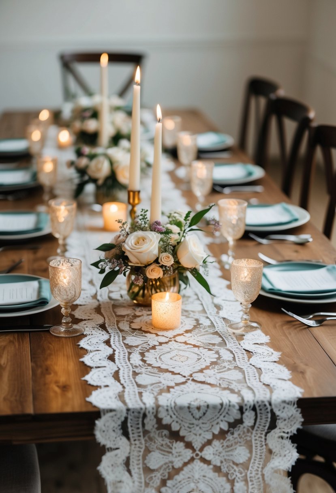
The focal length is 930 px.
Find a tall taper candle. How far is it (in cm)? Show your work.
Location: (135, 136)
Endpoints: (134, 189), (138, 66)
Size in the image = sqrt((138 - 134)**2 + (189 - 66)**2) = 123 px
Actual size ~ 27.1 cm
Depth = focal length * actual size / size in the image = 930 * 27.1 / 123 = 204.9 cm
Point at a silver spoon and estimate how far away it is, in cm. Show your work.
Location: (282, 238)
Endpoints: (248, 235), (312, 239)
Size in the image = sqrt((312 - 248)**2 + (239 - 235)**2) = 64 px
Actual size ~ 16.1 cm
Depth = focal length * actual size / size in the image = 930 * 16.1 / 64 = 234.0 cm
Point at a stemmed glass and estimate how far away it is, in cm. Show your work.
Location: (65, 292)
Endpoints: (65, 258), (66, 336)
Size in the image = sqrt((66 - 65)**2 + (336 - 258)**2) = 78 px
Actual size ~ 15.3 cm
Depth = focal length * actual size / size in the image = 930 * 15.3 / 78 = 182.4 cm
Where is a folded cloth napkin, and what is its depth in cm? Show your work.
Location: (270, 215)
Endpoints: (246, 215), (296, 214)
Size in the image = sqrt((296 - 246)**2 + (215 - 214)**2) = 50 px
Actual size ~ 13.3 cm
Depth = focal length * actual size / size in the image = 930 * 13.3 / 50 = 247.4 cm
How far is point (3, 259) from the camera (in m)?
2.198
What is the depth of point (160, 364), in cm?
175.5
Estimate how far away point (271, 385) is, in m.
1.697
